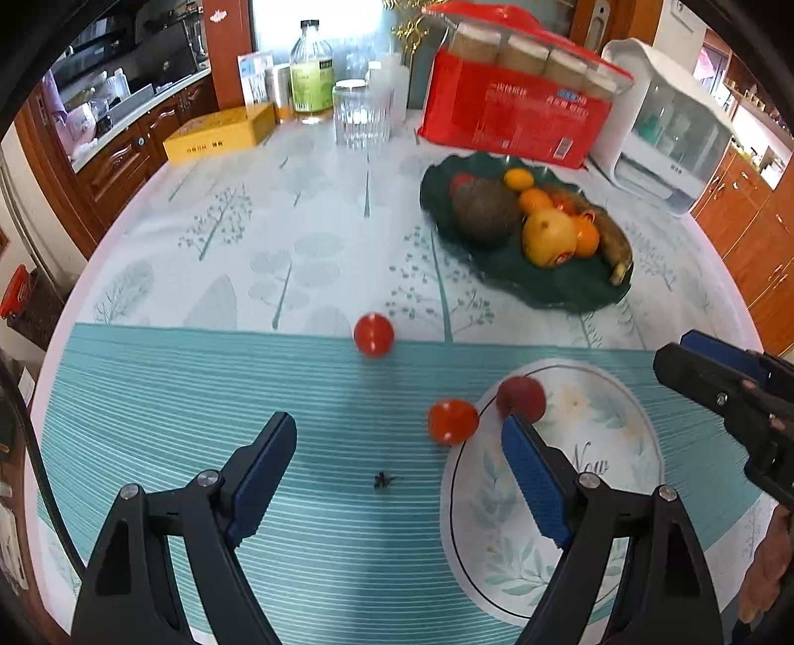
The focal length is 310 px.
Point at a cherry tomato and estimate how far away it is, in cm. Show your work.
Position in the image: (453, 419)
Edges: (453, 399), (453, 444)
Apparent span = 444 - 399 = 45 px
Physical span ~ 2.6 cm
Distance = focal length * physical span / apparent span = 310 * 2.6 / 45 = 17.9 cm
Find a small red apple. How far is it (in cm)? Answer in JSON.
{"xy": [522, 395], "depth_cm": 17.1}
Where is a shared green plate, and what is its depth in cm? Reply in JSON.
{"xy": [577, 285], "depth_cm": 24.7}
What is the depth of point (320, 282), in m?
0.24
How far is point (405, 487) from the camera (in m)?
0.17
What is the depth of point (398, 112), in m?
0.40
